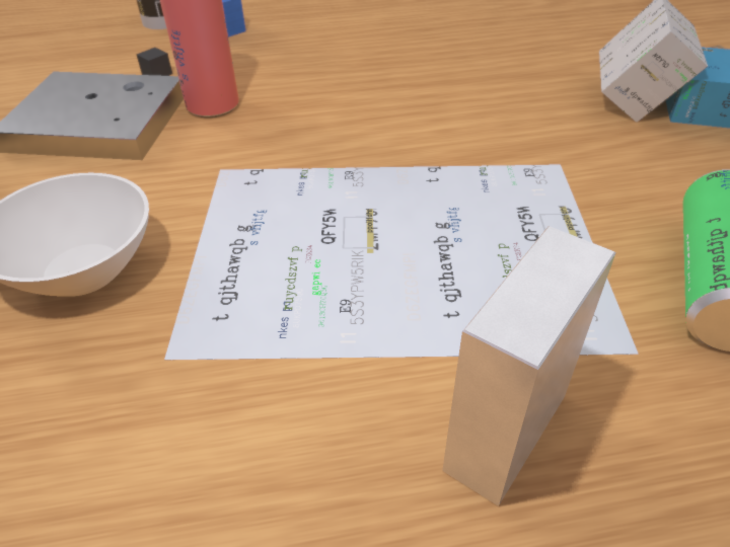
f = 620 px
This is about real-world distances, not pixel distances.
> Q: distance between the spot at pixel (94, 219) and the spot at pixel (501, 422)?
About 34.5cm.
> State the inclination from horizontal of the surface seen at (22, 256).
About 50°.
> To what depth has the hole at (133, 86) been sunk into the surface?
About 0.5cm.
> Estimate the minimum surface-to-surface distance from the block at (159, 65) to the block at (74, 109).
About 2.8cm.
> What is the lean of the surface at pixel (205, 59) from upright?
About 0°.
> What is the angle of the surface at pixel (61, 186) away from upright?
About 21°.
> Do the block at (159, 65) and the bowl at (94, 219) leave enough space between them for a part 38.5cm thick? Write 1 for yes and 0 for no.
0
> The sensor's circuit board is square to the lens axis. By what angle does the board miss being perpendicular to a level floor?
About 44°.
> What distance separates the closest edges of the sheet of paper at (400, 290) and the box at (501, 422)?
About 1.2cm.
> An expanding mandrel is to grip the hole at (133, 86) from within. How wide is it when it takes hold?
About 2.1cm.
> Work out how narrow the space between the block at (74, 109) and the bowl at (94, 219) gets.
About 8.9cm.
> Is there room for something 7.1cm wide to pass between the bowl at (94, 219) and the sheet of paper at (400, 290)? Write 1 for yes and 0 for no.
0
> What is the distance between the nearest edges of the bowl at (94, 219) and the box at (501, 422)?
About 23.7cm.
